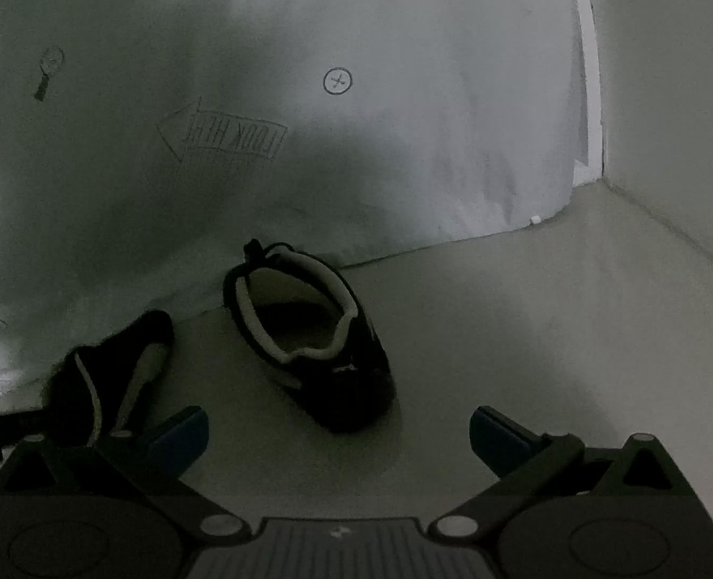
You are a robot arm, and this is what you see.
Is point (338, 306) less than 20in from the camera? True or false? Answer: True
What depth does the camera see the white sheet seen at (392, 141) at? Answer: 379mm
